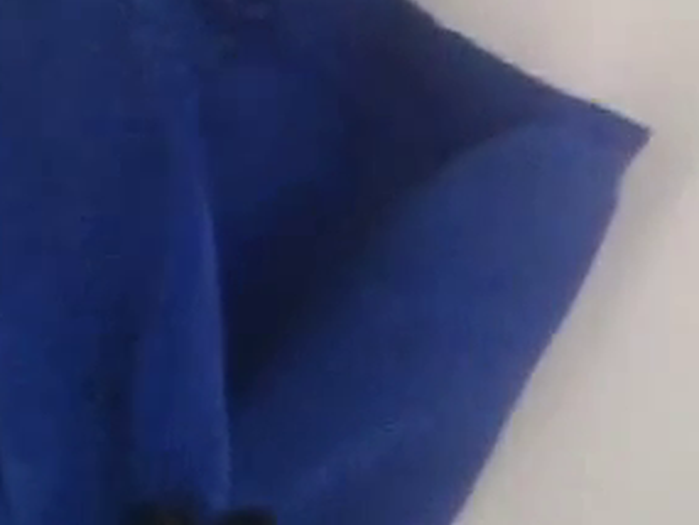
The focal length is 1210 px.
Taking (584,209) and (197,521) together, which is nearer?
(197,521)

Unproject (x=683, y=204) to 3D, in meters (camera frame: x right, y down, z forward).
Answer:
(0.052, -0.009, 0.201)

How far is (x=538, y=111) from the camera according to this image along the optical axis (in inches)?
7.85

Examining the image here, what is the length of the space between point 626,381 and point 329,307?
0.049 meters

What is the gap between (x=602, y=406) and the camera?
0.201m

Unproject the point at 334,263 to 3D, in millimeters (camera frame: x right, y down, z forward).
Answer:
(-2, 0, 198)

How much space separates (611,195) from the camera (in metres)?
0.200

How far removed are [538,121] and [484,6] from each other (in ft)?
0.071

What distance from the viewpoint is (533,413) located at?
0.201m

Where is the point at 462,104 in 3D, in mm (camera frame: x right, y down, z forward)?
(18, -26, 201)

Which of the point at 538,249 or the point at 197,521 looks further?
the point at 538,249

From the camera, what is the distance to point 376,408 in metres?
0.192

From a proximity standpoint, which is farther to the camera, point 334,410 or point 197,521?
point 334,410

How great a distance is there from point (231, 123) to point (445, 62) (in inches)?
1.42

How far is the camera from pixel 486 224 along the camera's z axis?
7.70 inches

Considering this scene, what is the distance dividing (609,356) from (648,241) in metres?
0.019

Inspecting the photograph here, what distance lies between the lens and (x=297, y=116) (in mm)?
202

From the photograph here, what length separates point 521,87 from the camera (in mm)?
200

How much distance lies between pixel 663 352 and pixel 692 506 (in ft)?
0.081

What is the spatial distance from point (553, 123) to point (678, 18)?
0.026 metres

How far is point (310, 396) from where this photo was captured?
0.192 meters
